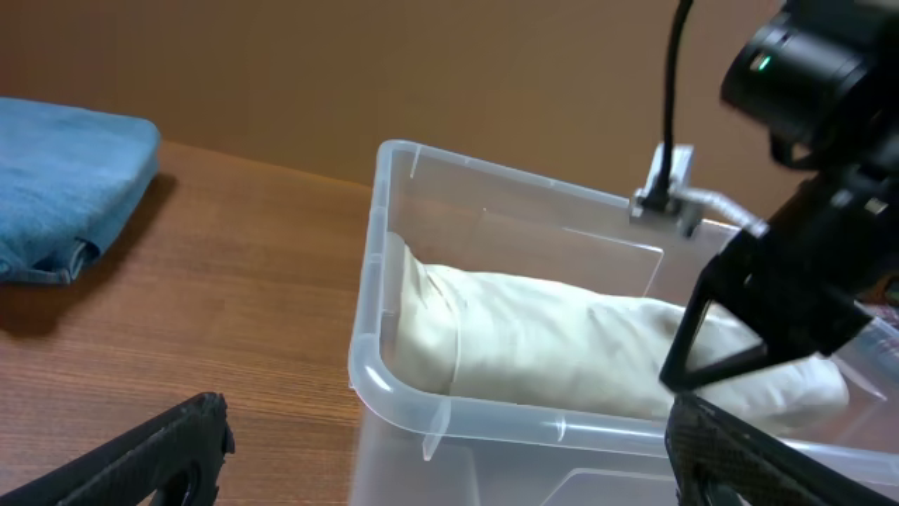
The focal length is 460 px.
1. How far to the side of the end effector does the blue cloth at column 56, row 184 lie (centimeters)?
29.7 cm left or so.
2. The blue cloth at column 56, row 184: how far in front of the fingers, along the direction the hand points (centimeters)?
Looks like 25.6 cm.
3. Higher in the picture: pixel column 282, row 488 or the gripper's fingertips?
The gripper's fingertips are higher in the picture.
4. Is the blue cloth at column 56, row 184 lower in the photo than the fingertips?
No.
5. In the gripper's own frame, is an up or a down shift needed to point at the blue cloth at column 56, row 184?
Shift down.
